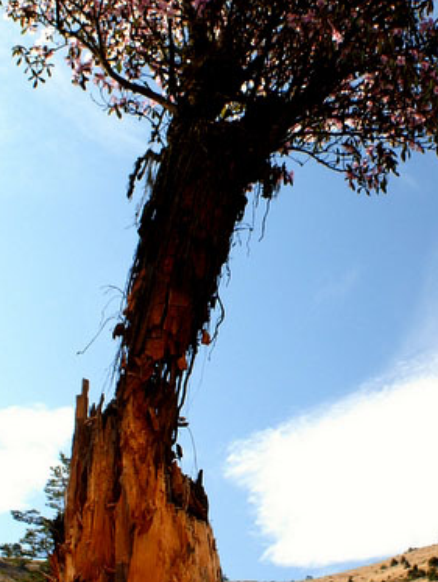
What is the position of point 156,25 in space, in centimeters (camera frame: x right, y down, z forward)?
(-71, -310, 900)

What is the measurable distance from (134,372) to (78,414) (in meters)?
0.61

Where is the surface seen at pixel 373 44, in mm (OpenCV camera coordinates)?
(1623, -2598, 7886)

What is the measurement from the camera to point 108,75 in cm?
950

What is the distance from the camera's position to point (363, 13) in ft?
27.4

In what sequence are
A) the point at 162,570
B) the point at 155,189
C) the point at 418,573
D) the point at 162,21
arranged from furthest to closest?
the point at 418,573, the point at 162,21, the point at 155,189, the point at 162,570

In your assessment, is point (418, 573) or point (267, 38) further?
point (418, 573)

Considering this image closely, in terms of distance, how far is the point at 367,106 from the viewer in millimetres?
9059

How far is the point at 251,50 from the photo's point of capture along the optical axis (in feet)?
27.6

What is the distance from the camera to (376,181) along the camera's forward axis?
985 cm

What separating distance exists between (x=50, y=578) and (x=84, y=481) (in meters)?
0.83

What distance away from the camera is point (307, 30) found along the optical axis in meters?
8.14

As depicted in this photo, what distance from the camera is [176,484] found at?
6667mm

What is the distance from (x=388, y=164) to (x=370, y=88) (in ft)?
4.01

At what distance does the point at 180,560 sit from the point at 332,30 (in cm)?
539

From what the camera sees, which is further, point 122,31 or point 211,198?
point 122,31

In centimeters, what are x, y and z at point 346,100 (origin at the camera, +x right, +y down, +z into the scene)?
(151, -225, 889)

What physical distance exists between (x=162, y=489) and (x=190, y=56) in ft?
15.1

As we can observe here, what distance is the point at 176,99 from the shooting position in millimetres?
8648

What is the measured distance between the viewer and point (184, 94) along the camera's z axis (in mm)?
8331

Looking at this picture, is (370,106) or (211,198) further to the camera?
(370,106)

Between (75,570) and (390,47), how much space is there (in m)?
5.90

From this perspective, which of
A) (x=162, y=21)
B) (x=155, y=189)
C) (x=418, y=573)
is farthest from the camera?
(x=418, y=573)
